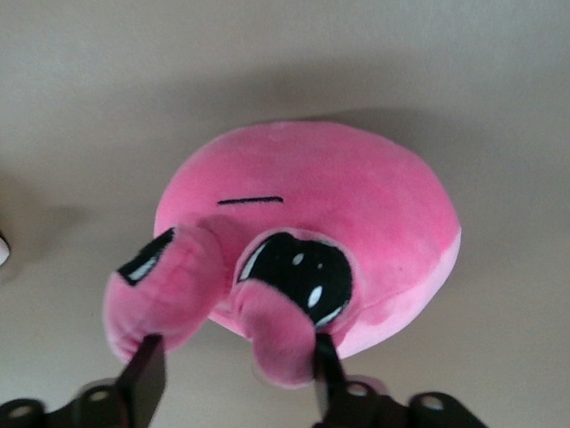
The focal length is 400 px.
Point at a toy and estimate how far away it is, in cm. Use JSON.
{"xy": [298, 229], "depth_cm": 17.1}
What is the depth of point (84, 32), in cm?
31.3
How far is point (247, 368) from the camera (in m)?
0.408
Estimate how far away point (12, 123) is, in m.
0.367
